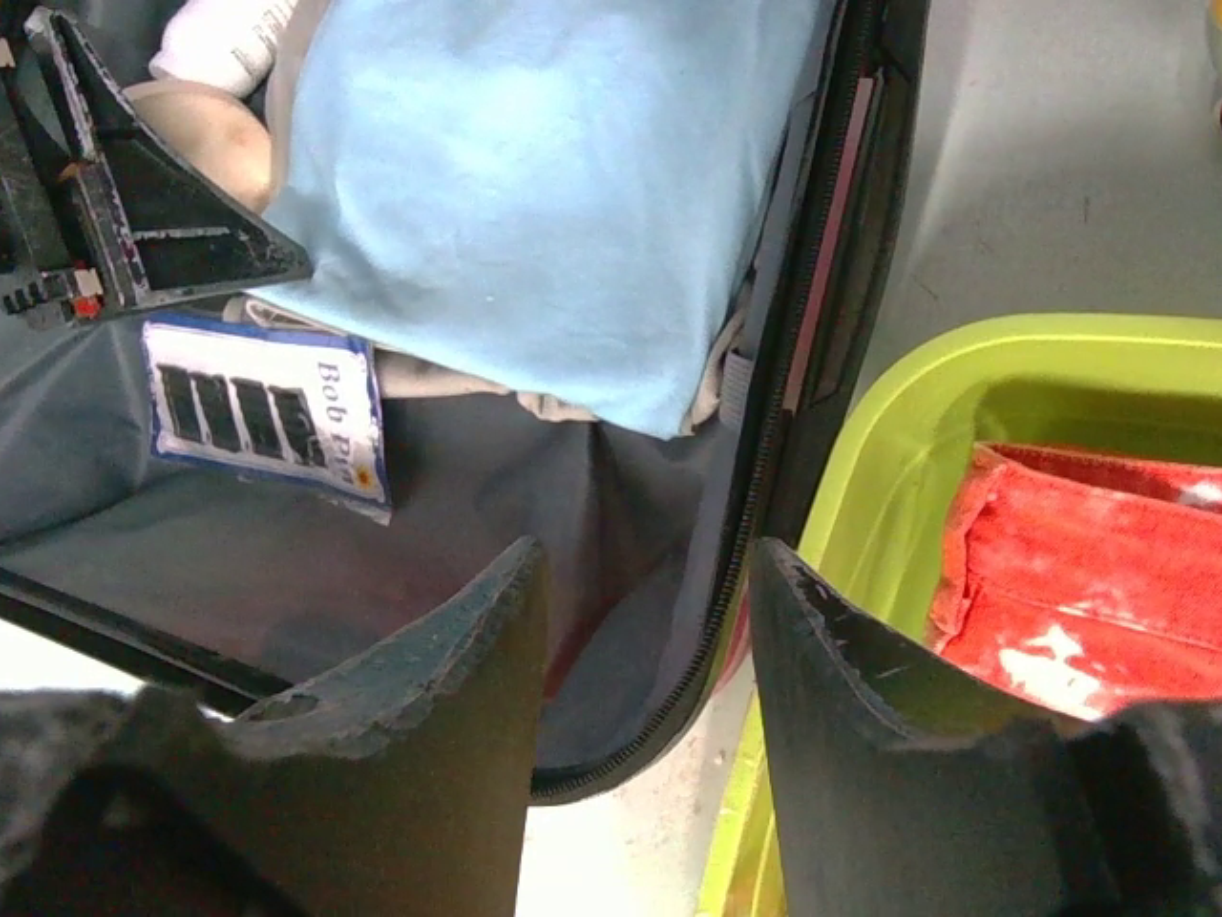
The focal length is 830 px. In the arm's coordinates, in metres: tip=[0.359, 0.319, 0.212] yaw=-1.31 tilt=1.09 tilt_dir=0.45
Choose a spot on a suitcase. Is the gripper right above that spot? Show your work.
Suitcase: at (207, 577)
Going straight down, the gripper lands at: (822, 579)
Error right in the picture ≈ -0.244 m
Error up in the picture ≈ 0.004 m
Picture right, in the arm's axes = (cos(yaw), sin(yaw)) = (cos(-1.31), sin(-1.31)) = (0.258, -0.966)
Picture up, in the arm's axes = (-sin(yaw), cos(yaw)) = (0.966, 0.258)
Move = error right * picture right + error up * picture up = -0.244 * (0.258, -0.966) + 0.004 * (0.966, 0.258) = (-0.059, 0.237) m
New position = tip + move = (0.359, 0.319) + (-0.059, 0.237) = (0.300, 0.556) m
Distance to move = sqrt((-0.059)^2 + 0.237^2) = 0.244 m
Lined up (within 0.02 m)? 0.244 >= 0.02, so no
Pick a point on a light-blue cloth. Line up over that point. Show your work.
Light-blue cloth: at (533, 138)
Going straight down, the gripper lands at: (822, 579)
Error right in the picture ≈ -0.099 m
Error up in the picture ≈ 0.181 m
Picture right, in the arm's axes = (cos(yaw), sin(yaw)) = (cos(-1.31), sin(-1.31)) = (0.258, -0.966)
Picture up, in the arm's axes = (-sin(yaw), cos(yaw)) = (0.966, 0.258)
Move = error right * picture right + error up * picture up = -0.099 * (0.258, -0.966) + 0.181 * (0.966, 0.258) = (0.149, 0.142) m
New position = tip + move = (0.359, 0.319) + (0.149, 0.142) = (0.508, 0.461) m
Distance to move = sqrt(0.149^2 + 0.142^2) = 0.206 m
Lined up already (within 0.02 m)? 0.206 >= 0.02, so no
